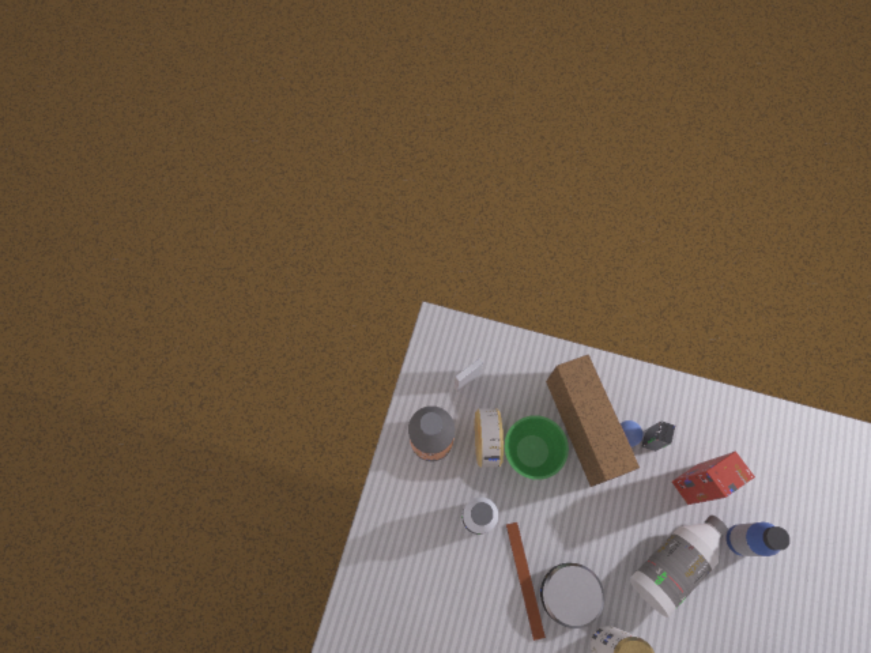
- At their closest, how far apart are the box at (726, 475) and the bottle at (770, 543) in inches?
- 2 inches
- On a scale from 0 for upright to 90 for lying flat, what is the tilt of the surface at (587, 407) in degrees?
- 90°
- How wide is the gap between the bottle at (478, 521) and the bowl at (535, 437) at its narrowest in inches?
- 2 inches
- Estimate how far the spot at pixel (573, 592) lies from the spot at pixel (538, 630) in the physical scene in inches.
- 3 inches
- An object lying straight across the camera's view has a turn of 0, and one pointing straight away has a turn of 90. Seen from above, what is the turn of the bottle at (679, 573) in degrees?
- 42°
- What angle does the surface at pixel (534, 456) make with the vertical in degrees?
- 90°
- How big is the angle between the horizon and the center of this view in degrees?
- 71°
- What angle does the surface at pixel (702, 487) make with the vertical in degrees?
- 0°
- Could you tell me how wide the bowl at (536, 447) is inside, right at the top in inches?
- 3 inches
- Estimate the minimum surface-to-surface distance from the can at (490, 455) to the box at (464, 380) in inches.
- 2 inches
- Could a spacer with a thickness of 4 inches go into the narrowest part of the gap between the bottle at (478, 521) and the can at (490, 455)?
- No
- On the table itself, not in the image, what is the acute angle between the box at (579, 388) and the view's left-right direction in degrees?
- 70°
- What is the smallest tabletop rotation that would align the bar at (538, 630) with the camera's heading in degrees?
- 12°
